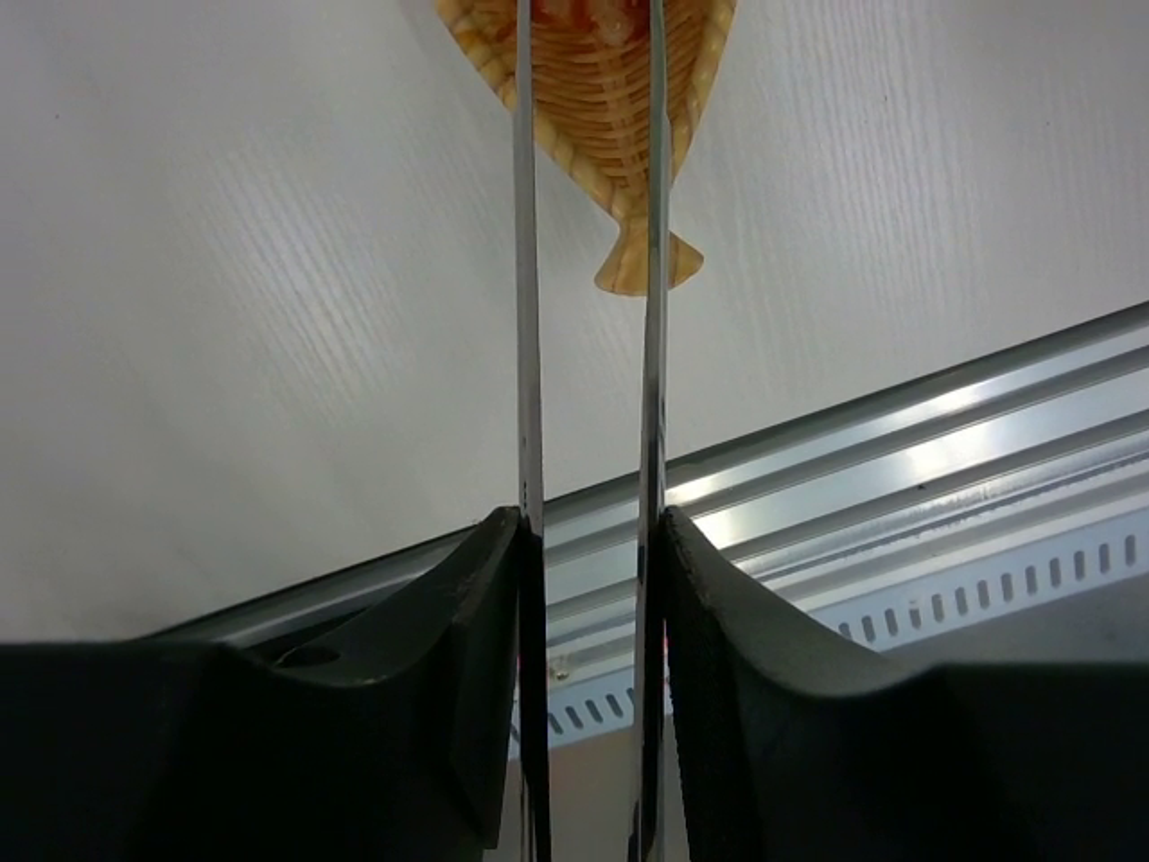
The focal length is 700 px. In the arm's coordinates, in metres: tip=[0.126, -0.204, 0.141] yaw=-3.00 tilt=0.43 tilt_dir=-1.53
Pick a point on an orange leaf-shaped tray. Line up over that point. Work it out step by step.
Orange leaf-shaped tray: at (593, 43)
Where the gripper would land: (576, 333)
Gap right in the picture ≈ 0.006 m
Gap up in the picture ≈ 0.097 m
Picture right, in the arm's axes = (cos(yaw), sin(yaw)) = (cos(-3.00), sin(-3.00)) = (-0.990, -0.141)
Picture up, in the arm's axes = (-sin(yaw), cos(yaw)) = (0.141, -0.990)
Move = gap right * picture right + gap up * picture up = 0.006 * (-0.990, -0.141) + 0.097 * (0.141, -0.990) = (0.008, -0.097) m
Target = tip + move = (0.126, -0.204) + (0.008, -0.097) = (0.134, -0.301) m
Distance to move = sqrt(0.008^2 + (-0.097)^2) = 0.097 m
Lined up before moving (within 0.02 m)? 0.097 >= 0.02, so no
